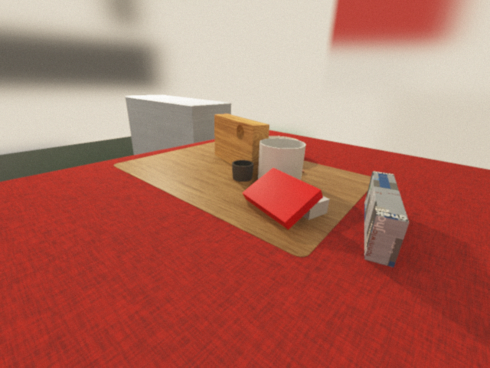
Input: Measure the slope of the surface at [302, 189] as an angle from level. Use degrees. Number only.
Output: 29
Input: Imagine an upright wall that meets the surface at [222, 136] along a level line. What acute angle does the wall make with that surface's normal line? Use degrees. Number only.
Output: 90
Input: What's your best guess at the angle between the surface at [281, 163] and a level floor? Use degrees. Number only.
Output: 90
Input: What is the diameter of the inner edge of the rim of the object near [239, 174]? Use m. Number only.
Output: 0.045
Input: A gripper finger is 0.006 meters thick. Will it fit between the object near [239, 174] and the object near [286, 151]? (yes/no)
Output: yes
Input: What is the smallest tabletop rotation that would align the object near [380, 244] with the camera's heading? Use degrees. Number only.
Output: 24
